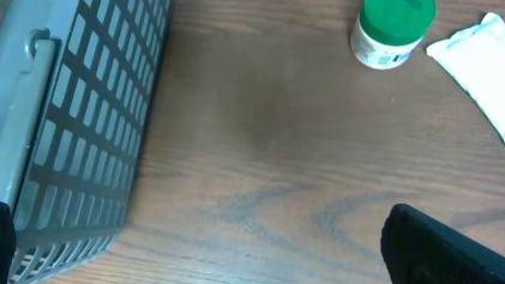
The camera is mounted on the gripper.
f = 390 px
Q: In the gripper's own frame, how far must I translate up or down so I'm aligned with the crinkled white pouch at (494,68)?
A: down 8.9 centimetres
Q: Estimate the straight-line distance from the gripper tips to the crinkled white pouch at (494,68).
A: 44.8 centimetres
